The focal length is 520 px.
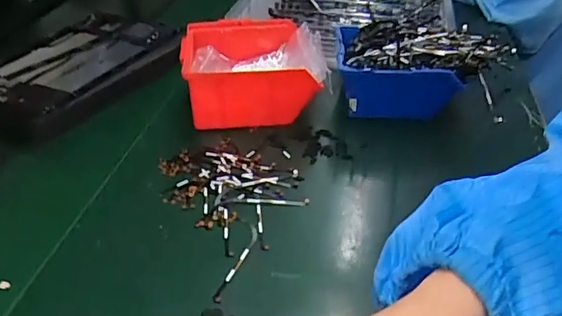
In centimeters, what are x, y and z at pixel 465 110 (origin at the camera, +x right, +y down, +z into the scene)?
(18.8, -4.9, 52.8)

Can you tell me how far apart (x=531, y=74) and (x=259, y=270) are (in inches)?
25.35

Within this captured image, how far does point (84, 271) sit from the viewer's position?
385mm

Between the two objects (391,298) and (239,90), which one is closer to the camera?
(391,298)

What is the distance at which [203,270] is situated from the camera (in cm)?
37.7

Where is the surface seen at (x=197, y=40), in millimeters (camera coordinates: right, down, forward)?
(-91, -127, 565)

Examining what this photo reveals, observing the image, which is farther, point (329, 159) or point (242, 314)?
point (329, 159)

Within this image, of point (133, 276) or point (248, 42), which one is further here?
point (248, 42)

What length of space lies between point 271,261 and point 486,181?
16.1cm

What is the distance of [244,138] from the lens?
0.510m

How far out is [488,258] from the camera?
0.764 feet

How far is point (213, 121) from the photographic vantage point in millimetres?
517

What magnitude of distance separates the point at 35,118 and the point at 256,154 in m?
0.225

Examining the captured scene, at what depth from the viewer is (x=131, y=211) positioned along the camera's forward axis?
43.2 cm

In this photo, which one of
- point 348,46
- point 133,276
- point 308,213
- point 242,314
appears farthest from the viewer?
point 348,46

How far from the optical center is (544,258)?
0.784 feet

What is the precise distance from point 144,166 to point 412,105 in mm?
263

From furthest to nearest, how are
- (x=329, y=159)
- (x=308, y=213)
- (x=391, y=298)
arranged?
(x=329, y=159) > (x=308, y=213) > (x=391, y=298)

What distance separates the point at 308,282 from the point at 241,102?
0.208m

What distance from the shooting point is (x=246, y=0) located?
695 millimetres

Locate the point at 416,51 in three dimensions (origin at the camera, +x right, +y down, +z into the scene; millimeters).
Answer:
(134, -105, 515)

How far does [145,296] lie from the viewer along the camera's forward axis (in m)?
0.364

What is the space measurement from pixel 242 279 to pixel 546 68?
2.234 ft
